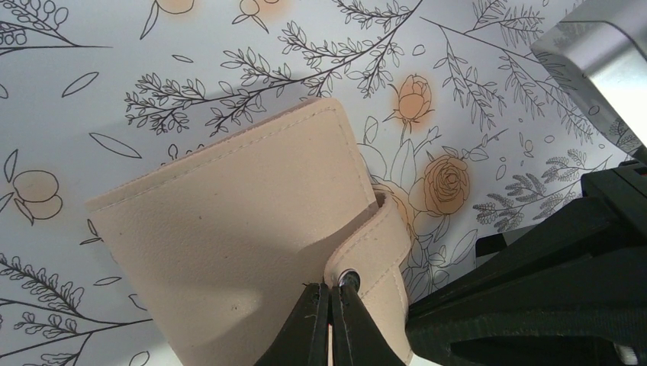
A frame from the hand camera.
distance from camera to the spot at pixel x=604, y=230?

10.0 centimeters.

distance from camera to the spot at pixel x=439, y=282?

14.5 centimeters.

distance from camera to the spot at pixel x=308, y=186?

9.9 centimeters.

distance from camera to the spot at pixel x=473, y=296?

11.4 centimeters.

distance from camera to the spot at pixel x=519, y=232?

16.2 centimeters.

distance from camera to the spot at pixel x=104, y=109?

9.3 centimeters.

